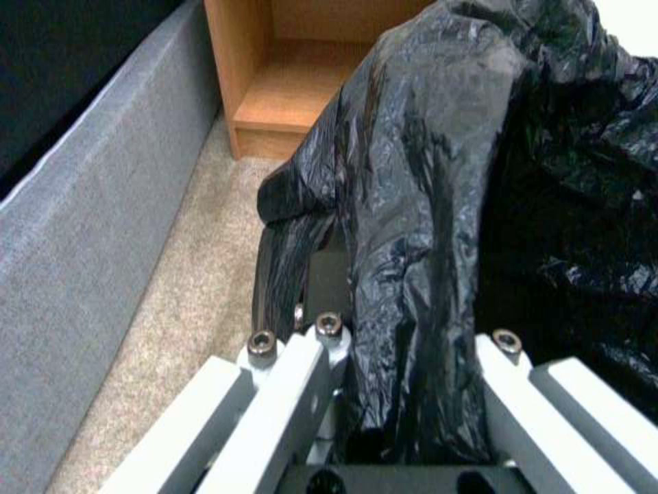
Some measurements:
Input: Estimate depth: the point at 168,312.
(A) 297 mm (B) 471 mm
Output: B
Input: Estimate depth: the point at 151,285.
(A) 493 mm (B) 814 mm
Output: A
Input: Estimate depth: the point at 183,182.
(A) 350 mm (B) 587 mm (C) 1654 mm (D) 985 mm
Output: B
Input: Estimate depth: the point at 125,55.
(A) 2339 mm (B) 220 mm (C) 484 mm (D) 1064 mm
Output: C
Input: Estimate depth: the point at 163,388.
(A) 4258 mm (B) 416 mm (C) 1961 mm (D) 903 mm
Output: B
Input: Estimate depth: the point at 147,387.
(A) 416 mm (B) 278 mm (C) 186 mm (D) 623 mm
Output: A
